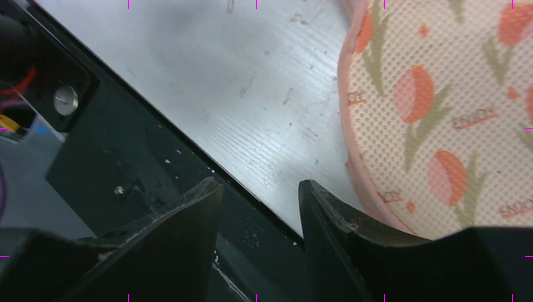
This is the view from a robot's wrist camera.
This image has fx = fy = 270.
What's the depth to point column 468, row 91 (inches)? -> 5.5 in
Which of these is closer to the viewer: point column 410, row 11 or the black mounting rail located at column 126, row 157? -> point column 410, row 11
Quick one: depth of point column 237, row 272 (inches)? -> 8.6 in
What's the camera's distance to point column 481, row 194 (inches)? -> 5.6 in
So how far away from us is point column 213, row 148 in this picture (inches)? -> 8.9 in
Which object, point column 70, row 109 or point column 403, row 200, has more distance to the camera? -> point column 70, row 109
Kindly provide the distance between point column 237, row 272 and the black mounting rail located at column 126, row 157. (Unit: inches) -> 5.7 in
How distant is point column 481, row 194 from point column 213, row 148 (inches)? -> 7.1 in
